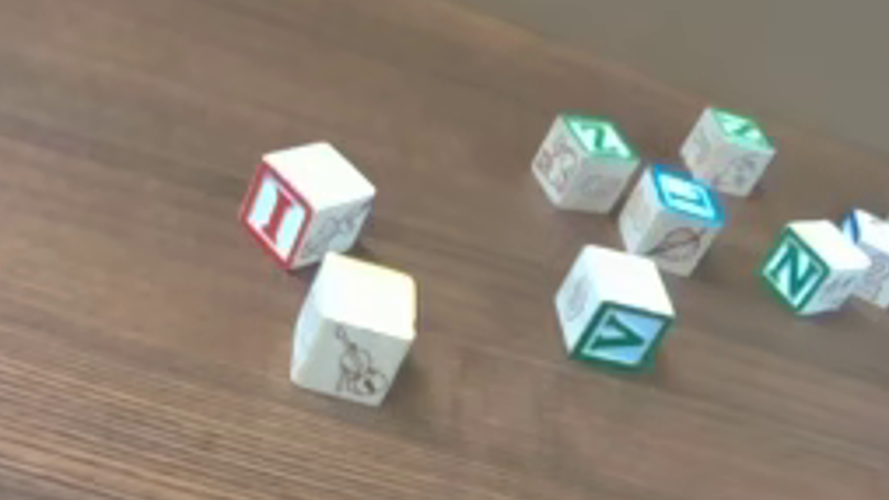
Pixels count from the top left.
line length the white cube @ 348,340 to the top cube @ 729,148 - 27.9 cm
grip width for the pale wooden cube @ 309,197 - 4.3 cm
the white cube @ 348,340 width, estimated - 3.2 cm
